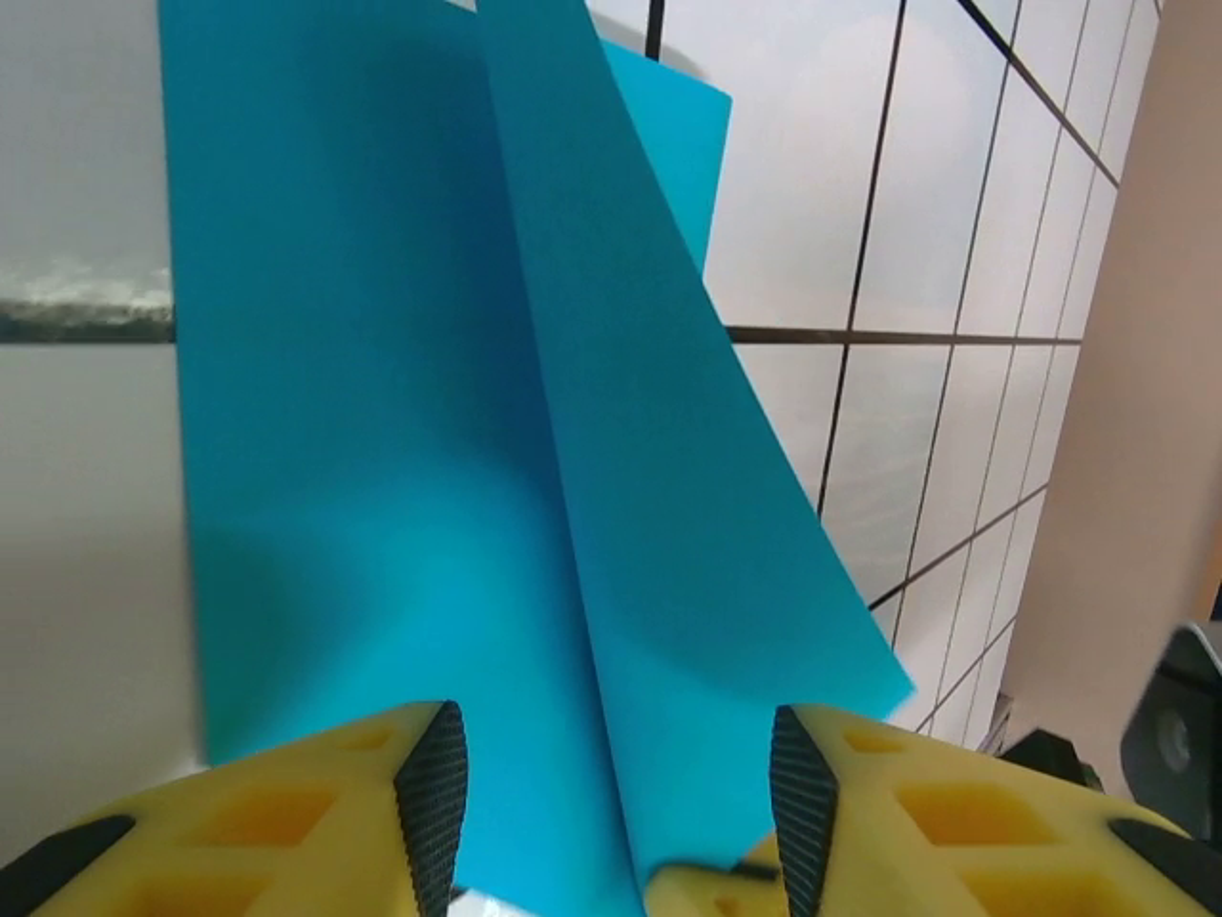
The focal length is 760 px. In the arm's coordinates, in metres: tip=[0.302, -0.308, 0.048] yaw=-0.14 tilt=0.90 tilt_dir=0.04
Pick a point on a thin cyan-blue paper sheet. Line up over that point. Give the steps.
Thin cyan-blue paper sheet: at (392, 545)
Where the gripper would land: (428, 637)
Gap right in the image ≈ -0.004 m
Gap up in the image ≈ 0.017 m
Image right, in the arm's axes = (cos(yaw), sin(yaw)) = (cos(-0.14), sin(-0.14)) = (0.990, -0.140)
Image up, in the arm's axes = (-sin(yaw), cos(yaw)) = (0.140, 0.990)
Move = gap right · image right + gap up · image up = -0.004 · (0.990, -0.140) + 0.017 · (0.140, 0.990) = (-0.002, 0.017) m
Goal = tip + move = (0.302, -0.308) + (-0.002, 0.017) = (0.300, -0.291) m
Length of the move = √((-0.002)² + 0.017²) = 0.017 m
Lined up before the move (within 0.02 m)? 0.017 < 0.02, so yes
